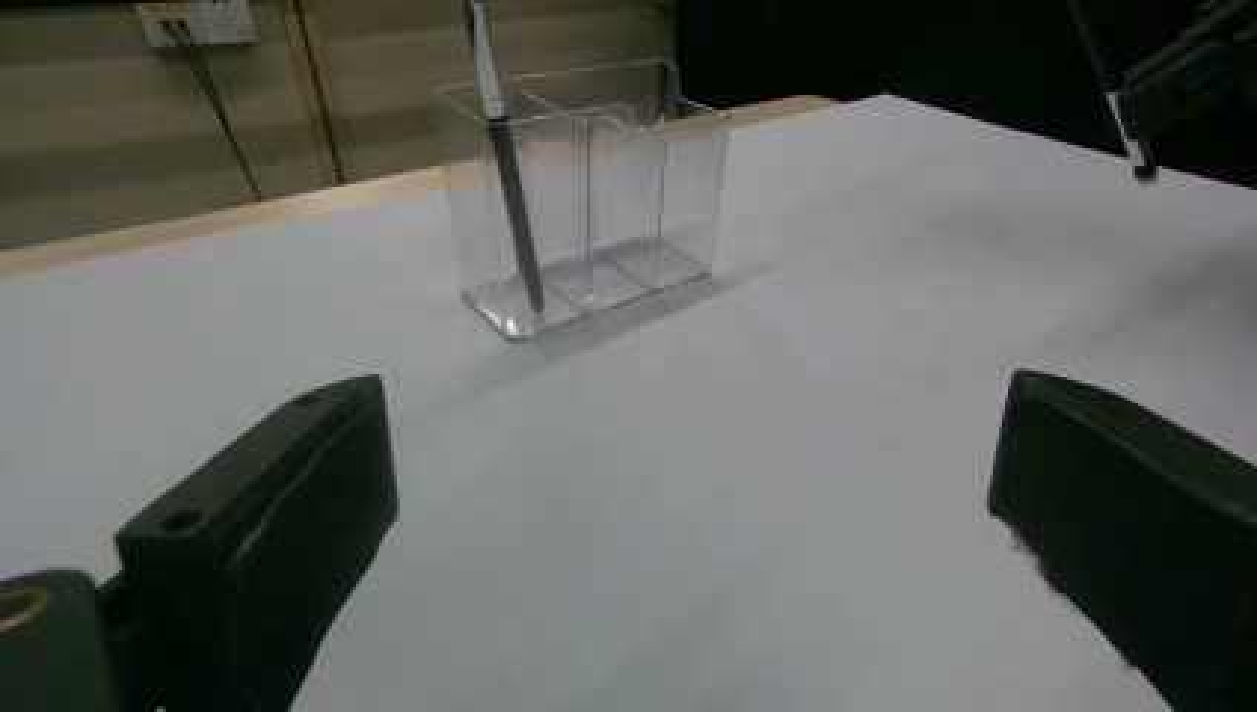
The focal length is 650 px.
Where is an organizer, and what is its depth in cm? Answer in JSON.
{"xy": [621, 146], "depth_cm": 27.6}
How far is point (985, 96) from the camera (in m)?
1.090
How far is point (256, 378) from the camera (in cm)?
27.2
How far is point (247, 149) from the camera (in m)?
1.277
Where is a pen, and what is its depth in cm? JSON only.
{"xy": [505, 161], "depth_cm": 24.7}
